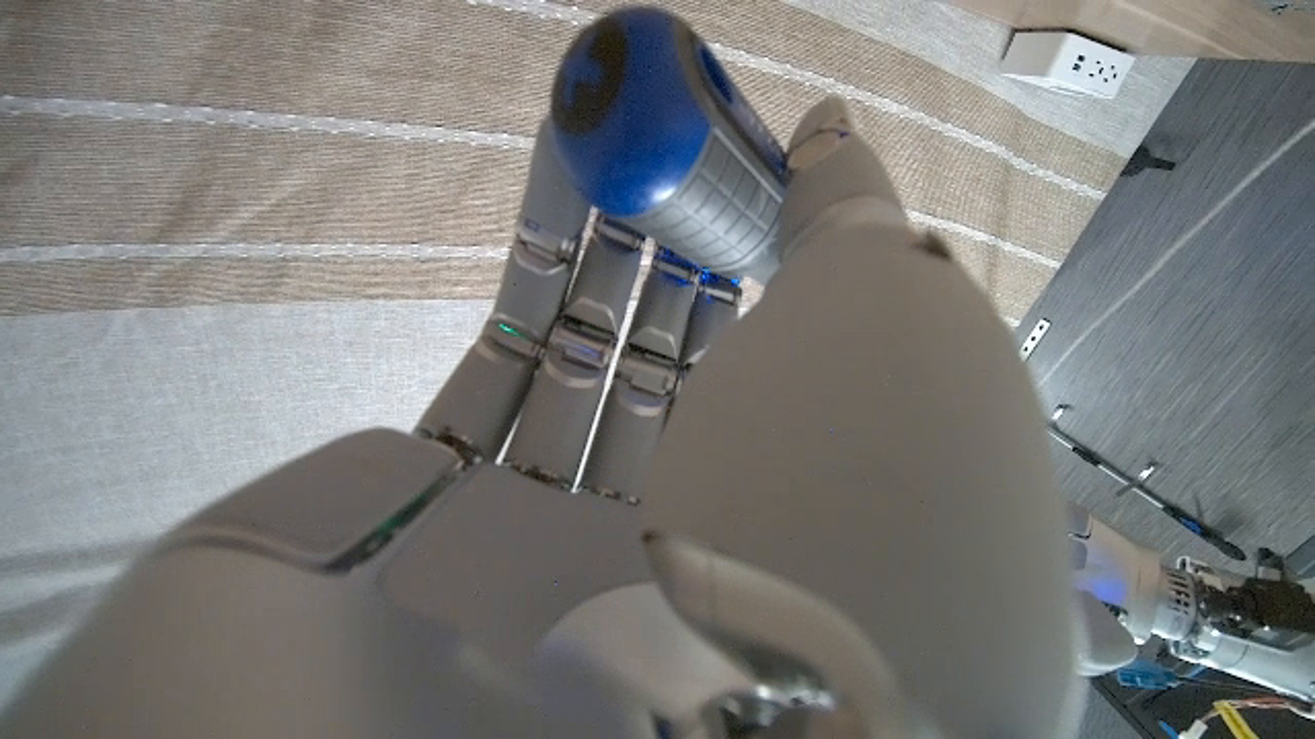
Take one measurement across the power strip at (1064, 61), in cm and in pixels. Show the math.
Physical span ≈ 14.7 cm
Edge pixels: (1010, 47), (1123, 78)
Span in pixels = √((1123 − 1010)² + (78 − 47)²) = 117 px
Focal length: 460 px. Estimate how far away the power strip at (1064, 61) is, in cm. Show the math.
Depth = focal length × physical span ÷ span in pixels = 460 × 14.7 ÷ 117 = 57.8 cm
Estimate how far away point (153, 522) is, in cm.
55.9
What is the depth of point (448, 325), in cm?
54.4
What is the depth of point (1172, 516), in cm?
144.3
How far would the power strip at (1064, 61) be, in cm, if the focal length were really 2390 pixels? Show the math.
Depth = focal length × physical span ÷ span in pixels = 2390 × 14.7 ÷ 117 = 300.3 cm
